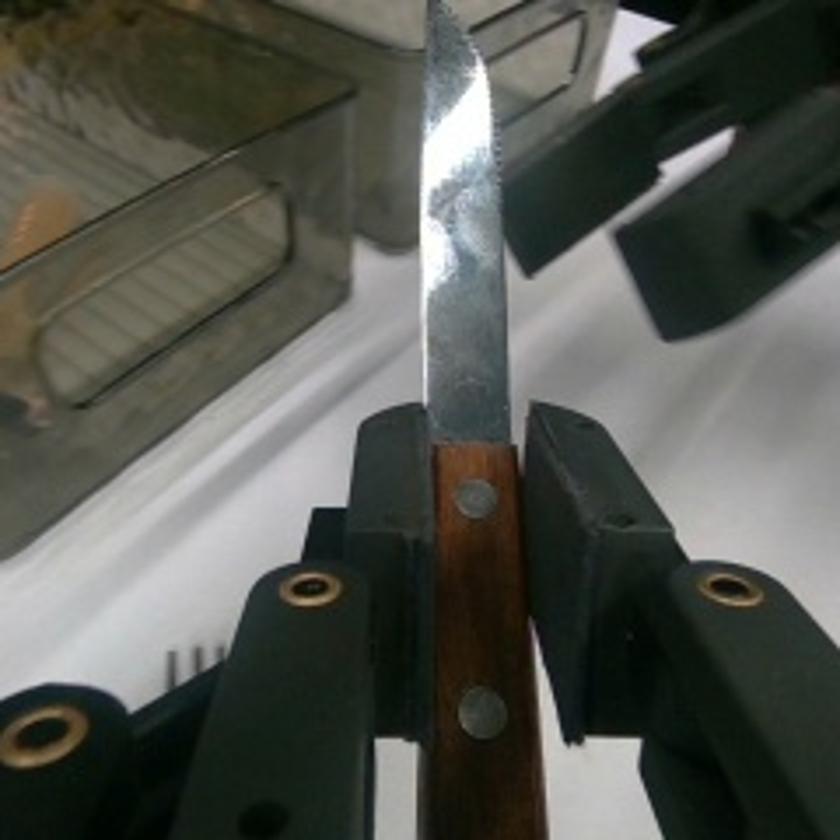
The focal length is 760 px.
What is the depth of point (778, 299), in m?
0.288
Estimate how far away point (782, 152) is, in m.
0.116
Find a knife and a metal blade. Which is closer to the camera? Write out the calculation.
Knife: pixel (481, 750), depth ≈ 8.3 cm
Metal blade: pixel (463, 334), depth ≈ 10.5 cm
Compare the depths: 8.3 < 10.5
Closer to the camera: knife
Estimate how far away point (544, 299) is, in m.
0.280
